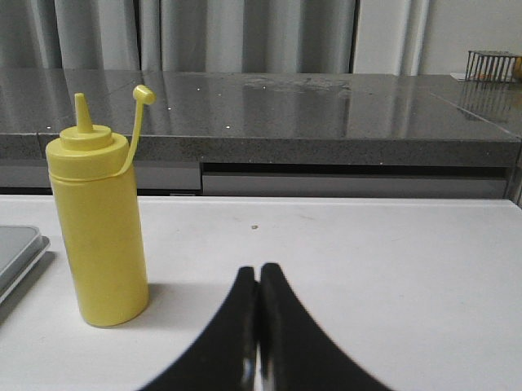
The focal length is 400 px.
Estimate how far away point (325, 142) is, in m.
0.573
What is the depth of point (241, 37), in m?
1.116
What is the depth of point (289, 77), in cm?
107.1
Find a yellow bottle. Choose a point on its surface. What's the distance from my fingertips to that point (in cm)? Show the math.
Where the fingertips would meet: pixel (268, 296), depth ~ 11.7 cm
Yellow bottle: pixel (90, 160), depth ~ 29.9 cm
Forward = object depth - fingertip depth = 29.9 - 11.7 = 18.2 cm
Right of the fingertips ~ -12.8 cm
Down from the fingertips ~ -5.0 cm
Straight-line distance = sqrt(forward**2 + right**2 + down**2) = sqrt(18.2**2 + (-12.8)**2 + (-5.0)**2) = 22.8 cm
